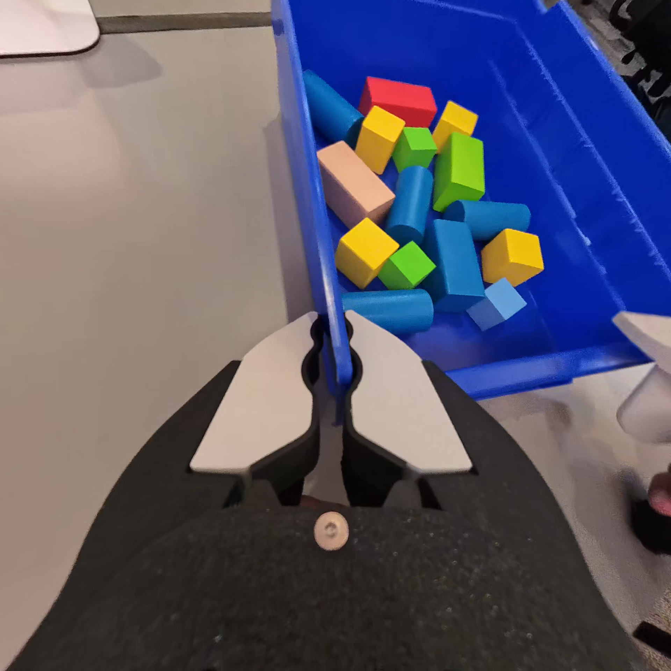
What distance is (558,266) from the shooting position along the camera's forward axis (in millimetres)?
214

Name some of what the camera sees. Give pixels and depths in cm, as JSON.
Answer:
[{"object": "blue plastic bin", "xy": [545, 145], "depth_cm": 21.9}]

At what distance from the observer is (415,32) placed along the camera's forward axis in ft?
0.736

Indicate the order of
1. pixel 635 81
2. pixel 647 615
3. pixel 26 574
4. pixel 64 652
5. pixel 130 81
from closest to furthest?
1. pixel 64 652
2. pixel 26 574
3. pixel 647 615
4. pixel 130 81
5. pixel 635 81

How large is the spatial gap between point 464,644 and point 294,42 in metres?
0.220

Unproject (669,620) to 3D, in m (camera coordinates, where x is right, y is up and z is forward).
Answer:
(1.001, -0.855, 0.844)

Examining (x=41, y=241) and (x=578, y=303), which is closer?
(x=41, y=241)

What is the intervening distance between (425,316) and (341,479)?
112mm

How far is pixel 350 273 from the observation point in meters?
0.199

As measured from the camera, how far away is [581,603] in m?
0.044

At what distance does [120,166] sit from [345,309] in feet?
0.673

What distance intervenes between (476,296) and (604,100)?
0.501 feet

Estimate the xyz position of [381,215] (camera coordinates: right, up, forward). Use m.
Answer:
(0.035, 0.092, 0.216)

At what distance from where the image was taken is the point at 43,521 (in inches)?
5.39

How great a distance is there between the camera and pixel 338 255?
7.66 inches

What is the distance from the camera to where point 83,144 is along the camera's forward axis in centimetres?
21.0

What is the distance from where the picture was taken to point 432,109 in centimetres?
23.9

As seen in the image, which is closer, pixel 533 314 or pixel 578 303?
pixel 578 303
